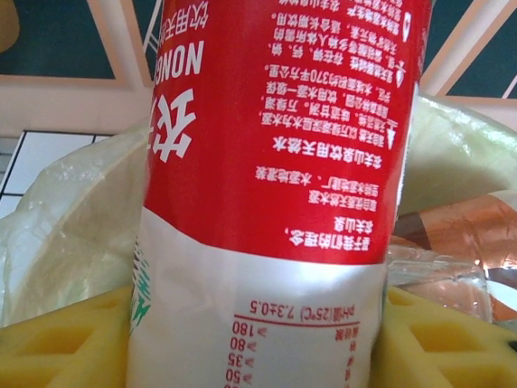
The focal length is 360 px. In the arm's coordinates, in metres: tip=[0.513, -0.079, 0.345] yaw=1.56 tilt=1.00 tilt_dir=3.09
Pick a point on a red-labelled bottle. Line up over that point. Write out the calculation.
Red-labelled bottle: at (278, 134)
Going straight down, the gripper lands at: (245, 303)
Offset right in the picture: about 0.001 m
Offset up in the picture: about 0.015 m
Picture right, in the arm's axes = (cos(yaw), sin(yaw)) = (cos(1.56), sin(1.56)) = (0.011, 1.000)
Picture up, in the arm's axes = (-sin(yaw), cos(yaw)) = (-1.000, 0.011)
Move = offset right * picture right + offset up * picture up = 0.001 * (0.011, 1.000) + 0.015 * (-1.000, 0.011) = (-0.015, 0.001) m
Target = tip + move = (0.513, -0.079) + (-0.015, 0.001) = (0.498, -0.078) m
Length of the move = sqrt((-0.015)^2 + 0.001^2) = 0.015 m
Already lined up (within 0.02 m)? 0.015 < 0.02, so yes
